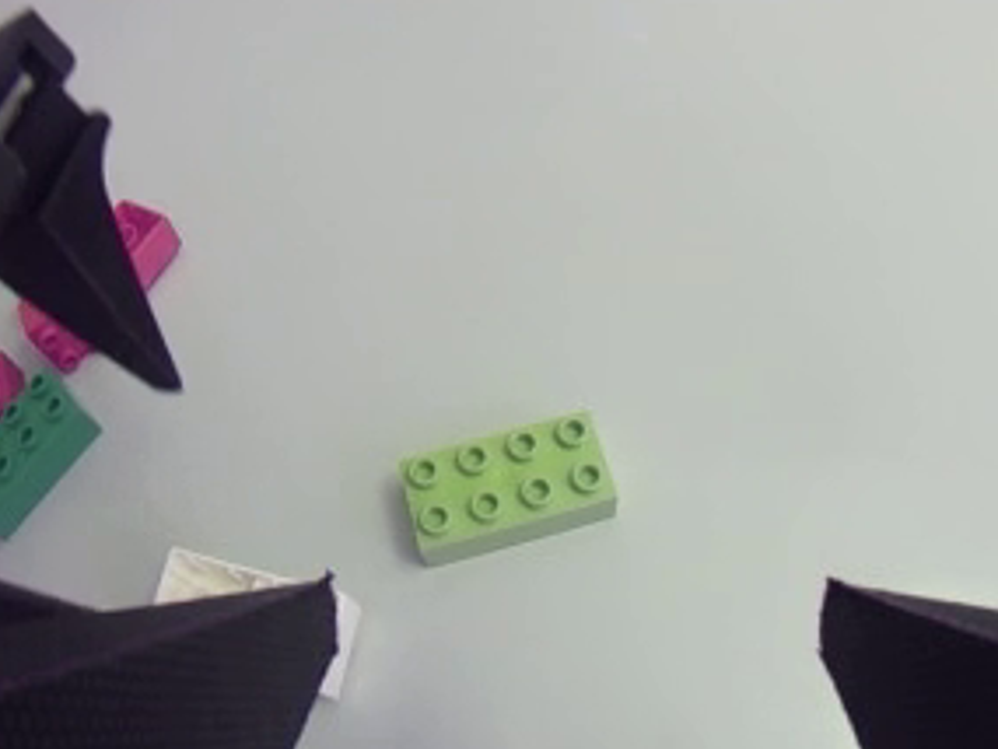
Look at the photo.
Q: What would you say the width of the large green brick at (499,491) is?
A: 34 mm
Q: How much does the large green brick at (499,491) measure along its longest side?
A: 60 mm
